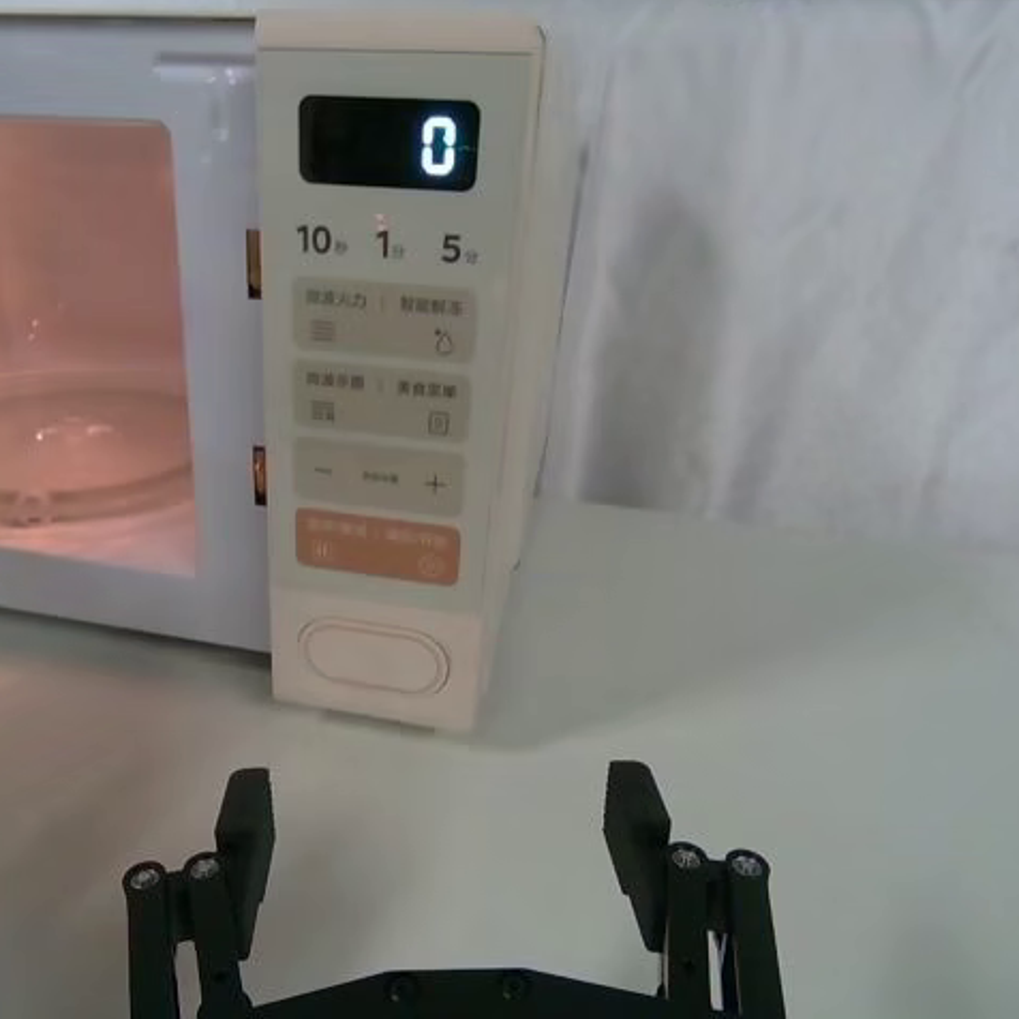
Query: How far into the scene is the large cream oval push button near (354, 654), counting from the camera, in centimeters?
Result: 31.8
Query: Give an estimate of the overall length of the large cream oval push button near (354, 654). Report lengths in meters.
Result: 0.055
